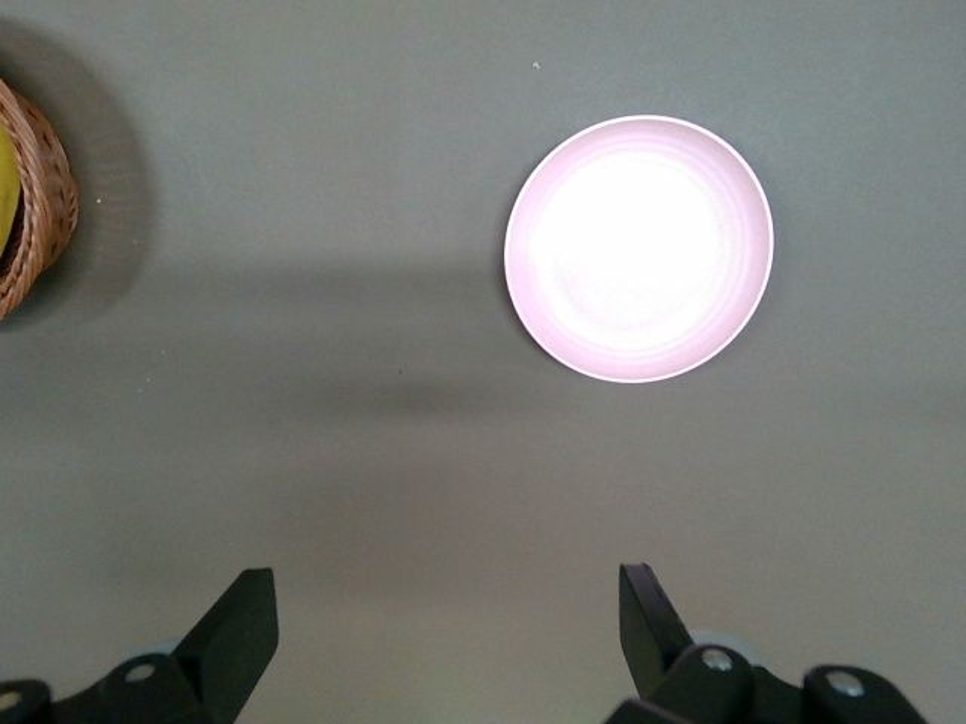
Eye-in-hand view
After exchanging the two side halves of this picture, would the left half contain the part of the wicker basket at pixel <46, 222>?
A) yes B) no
B
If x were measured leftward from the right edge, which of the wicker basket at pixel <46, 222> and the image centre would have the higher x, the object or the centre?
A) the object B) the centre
A
